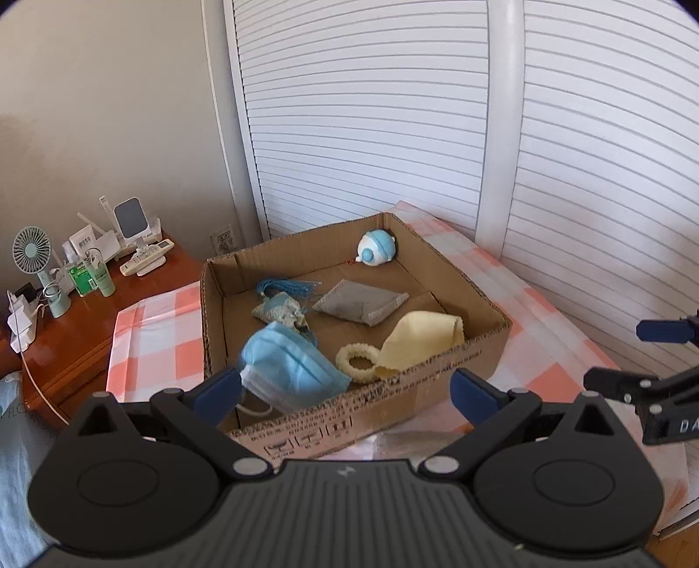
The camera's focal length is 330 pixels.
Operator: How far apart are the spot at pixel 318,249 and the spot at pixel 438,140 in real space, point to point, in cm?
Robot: 28.4
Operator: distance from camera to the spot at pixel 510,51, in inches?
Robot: 11.4
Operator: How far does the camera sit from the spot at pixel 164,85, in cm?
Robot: 65.9
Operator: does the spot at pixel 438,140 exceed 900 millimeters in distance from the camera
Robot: no
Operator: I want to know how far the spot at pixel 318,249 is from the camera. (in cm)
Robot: 42.7
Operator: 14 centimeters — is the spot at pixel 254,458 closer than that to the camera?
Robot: yes
